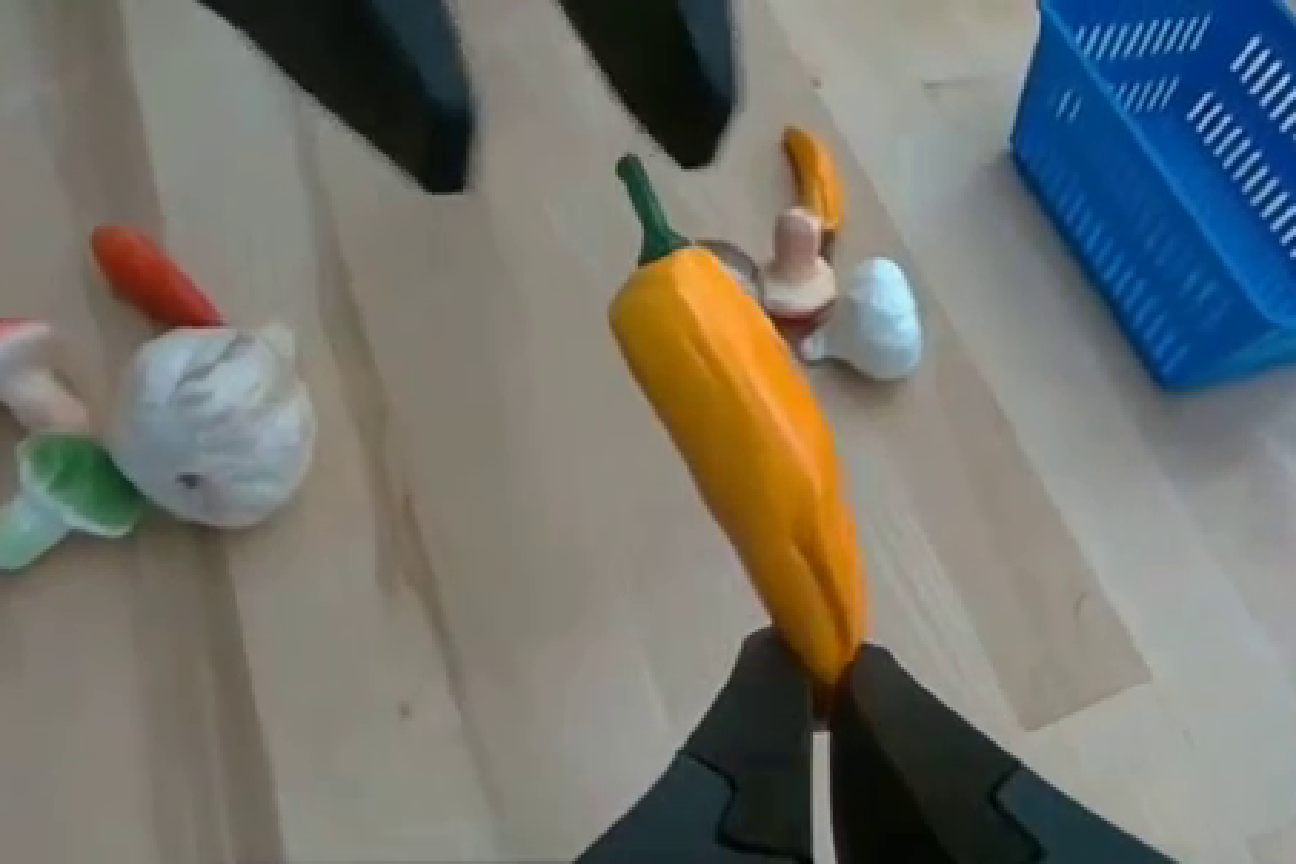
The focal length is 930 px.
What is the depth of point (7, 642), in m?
0.217
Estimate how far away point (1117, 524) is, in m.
0.298
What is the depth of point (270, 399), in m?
0.216
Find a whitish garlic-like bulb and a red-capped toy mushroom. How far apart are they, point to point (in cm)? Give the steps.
Whitish garlic-like bulb: pixel (216, 424), depth ≈ 20.8 cm
Red-capped toy mushroom: pixel (1, 361), depth ≈ 22.2 cm
Offset in the image plane ≈ 6.3 cm
Depth offset = 22.2 − 20.8 = 1.4 cm
Total distance = √(offset in the image plane² + depth offset²) = √(6.3² + 1.4²) = 6.5 cm
